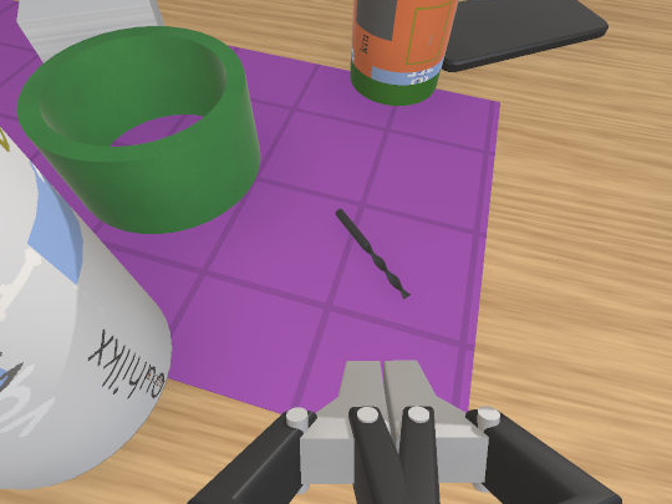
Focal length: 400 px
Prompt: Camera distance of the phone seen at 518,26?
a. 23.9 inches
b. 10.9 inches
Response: b.

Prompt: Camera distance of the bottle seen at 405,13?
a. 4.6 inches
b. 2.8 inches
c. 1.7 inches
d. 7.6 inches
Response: d.

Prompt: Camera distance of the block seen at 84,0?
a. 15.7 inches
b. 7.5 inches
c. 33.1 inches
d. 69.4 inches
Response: b.

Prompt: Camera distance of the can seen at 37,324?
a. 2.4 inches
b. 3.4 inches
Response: b.

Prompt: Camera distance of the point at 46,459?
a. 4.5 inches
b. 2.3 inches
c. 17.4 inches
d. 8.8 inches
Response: a.

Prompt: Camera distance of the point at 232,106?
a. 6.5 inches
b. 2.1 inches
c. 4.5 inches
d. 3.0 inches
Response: a.

